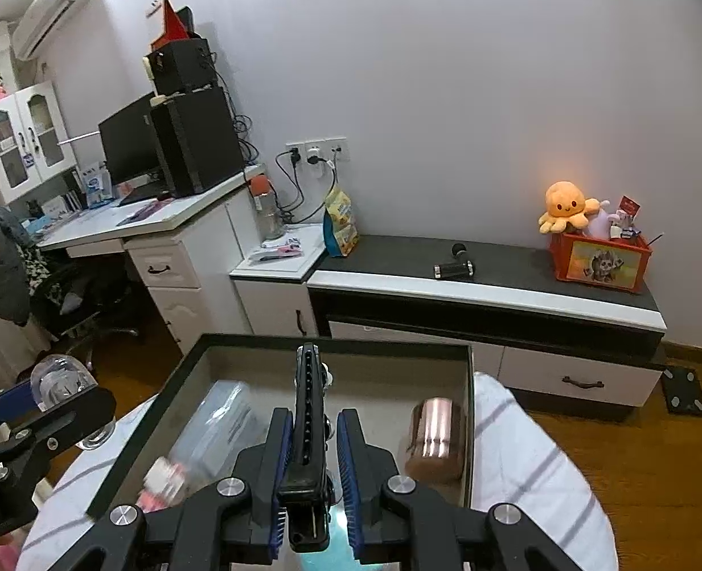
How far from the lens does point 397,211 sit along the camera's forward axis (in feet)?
4.234

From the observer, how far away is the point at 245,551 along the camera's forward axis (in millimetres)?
53

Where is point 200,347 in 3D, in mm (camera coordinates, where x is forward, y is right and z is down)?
(350, -162, 64)

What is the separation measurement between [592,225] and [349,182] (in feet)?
2.828

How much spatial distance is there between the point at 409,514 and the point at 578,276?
1124 millimetres

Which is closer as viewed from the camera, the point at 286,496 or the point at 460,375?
the point at 286,496

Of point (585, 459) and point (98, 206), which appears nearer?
point (585, 459)

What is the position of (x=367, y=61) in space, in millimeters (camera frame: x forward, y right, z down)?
(1010, 76, -756)

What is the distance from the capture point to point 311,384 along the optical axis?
12.5 centimetres

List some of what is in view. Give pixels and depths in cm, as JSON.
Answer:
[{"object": "copper cup", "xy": [436, 447], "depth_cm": 22.3}, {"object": "black hair clip", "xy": [308, 427], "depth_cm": 10.5}, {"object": "striped bed", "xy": [536, 455], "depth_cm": 24.2}]

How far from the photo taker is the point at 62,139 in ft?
5.176

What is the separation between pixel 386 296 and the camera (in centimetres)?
103.0

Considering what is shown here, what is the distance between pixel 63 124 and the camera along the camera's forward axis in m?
1.551

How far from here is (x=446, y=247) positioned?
3.977ft

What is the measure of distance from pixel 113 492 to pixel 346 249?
3.636ft

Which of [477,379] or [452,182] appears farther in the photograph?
[452,182]

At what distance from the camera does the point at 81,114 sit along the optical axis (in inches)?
58.40

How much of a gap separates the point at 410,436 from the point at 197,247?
1.004 m
